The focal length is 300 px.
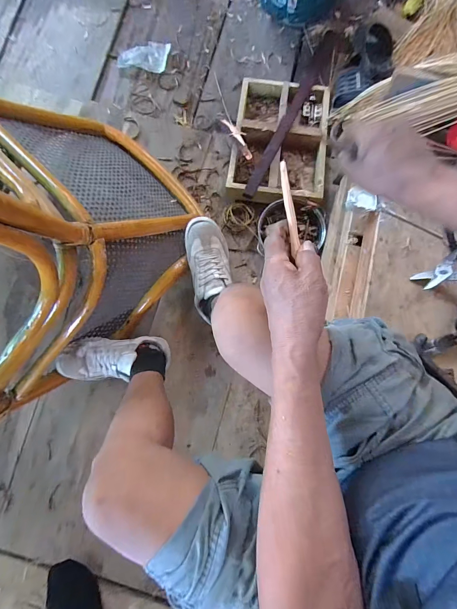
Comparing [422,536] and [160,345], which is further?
[160,345]

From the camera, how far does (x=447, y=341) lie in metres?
0.495

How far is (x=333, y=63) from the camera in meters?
0.945

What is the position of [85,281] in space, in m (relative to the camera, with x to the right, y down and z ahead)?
(-0.231, -0.037, 0.490)

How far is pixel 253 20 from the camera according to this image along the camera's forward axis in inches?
37.94

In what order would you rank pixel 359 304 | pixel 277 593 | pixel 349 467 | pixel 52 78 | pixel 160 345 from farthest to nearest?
pixel 52 78
pixel 160 345
pixel 359 304
pixel 349 467
pixel 277 593

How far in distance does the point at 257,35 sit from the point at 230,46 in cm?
8.9

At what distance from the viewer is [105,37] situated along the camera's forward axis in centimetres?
94.7

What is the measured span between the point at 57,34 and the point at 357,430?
4.391 ft

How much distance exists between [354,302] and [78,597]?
89.2cm

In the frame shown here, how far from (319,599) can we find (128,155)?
918mm

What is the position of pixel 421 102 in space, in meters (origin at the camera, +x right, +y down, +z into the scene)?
(0.319, -0.334, 0.499)

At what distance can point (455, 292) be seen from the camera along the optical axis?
0.509 m

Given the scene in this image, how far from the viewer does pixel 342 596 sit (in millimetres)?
225

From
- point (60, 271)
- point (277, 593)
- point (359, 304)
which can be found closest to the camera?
point (277, 593)

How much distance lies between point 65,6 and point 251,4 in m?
0.591

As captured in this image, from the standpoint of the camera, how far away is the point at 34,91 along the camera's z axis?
886 millimetres

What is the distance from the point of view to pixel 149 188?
76.0 cm

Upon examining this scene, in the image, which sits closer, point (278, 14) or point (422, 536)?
point (422, 536)

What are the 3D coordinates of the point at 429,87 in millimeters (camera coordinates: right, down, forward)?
(325, -351, 489)

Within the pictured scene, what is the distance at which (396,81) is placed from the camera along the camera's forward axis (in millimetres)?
499

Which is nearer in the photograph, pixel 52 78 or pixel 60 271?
pixel 60 271

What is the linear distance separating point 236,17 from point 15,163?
91.9 cm
